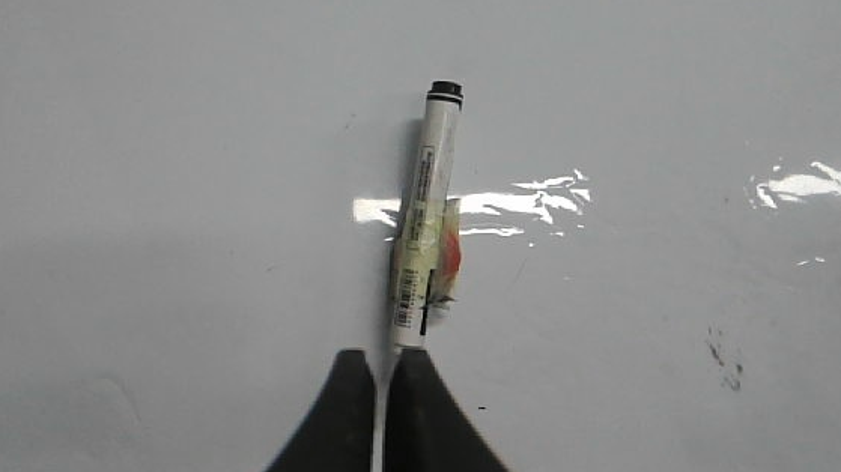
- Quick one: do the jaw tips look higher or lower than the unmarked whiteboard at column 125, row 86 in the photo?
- Lower
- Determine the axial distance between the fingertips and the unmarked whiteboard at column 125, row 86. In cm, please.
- 22.3 cm
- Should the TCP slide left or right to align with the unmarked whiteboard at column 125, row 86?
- Left
